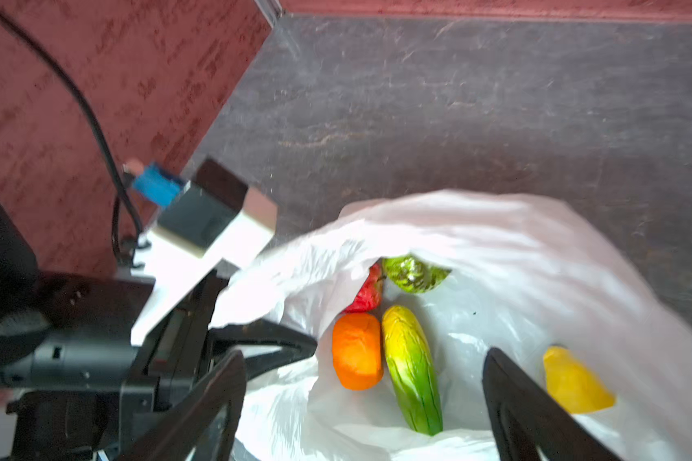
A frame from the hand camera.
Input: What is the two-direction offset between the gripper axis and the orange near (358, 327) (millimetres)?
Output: left by 4 mm, down by 155 mm
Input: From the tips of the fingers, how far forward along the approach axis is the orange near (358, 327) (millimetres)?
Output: 158 mm
